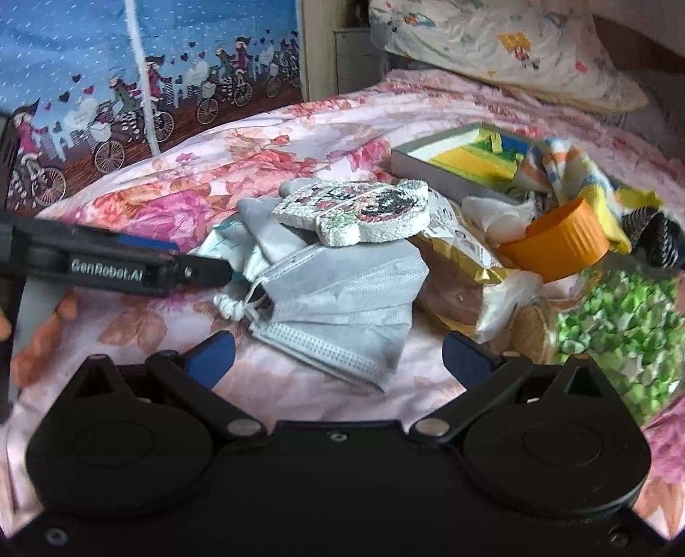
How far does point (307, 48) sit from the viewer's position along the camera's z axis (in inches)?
51.38

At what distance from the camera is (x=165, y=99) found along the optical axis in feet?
2.63

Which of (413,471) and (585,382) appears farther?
(585,382)

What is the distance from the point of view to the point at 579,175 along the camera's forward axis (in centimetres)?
24.8

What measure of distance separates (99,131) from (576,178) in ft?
3.50

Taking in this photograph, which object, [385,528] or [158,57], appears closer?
[385,528]

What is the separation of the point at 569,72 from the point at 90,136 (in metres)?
1.57

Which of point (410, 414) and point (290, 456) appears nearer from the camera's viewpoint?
point (290, 456)

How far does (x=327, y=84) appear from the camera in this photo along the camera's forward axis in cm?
154.8

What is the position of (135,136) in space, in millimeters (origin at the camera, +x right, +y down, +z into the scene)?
(-646, -442, 764)

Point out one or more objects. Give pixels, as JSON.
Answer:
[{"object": "grey face mask", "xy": [343, 309]}, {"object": "white patterned sponge", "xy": [355, 210]}, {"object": "golden wrapper", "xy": [458, 274]}, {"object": "orange plastic cap", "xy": [561, 244]}]

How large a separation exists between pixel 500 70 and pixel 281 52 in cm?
94.1

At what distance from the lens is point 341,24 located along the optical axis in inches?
55.17

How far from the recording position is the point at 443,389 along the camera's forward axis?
0.18 metres

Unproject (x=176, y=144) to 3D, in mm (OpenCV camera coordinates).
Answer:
(-574, -463, 917)

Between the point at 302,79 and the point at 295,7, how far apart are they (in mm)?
399

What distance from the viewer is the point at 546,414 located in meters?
0.06

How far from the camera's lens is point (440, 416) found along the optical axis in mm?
63
